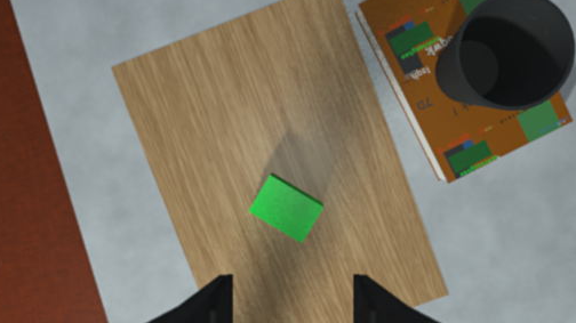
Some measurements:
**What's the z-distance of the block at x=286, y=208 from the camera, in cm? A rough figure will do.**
Approximately 39 centimetres.

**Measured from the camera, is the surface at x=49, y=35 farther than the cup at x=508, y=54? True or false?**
True.

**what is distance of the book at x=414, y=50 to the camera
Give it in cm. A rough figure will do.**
Approximately 38 centimetres.

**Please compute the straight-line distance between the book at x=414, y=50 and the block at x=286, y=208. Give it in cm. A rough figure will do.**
Approximately 20 centimetres.

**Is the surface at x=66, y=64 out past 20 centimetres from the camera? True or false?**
True.

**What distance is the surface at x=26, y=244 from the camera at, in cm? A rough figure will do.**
Approximately 117 centimetres.

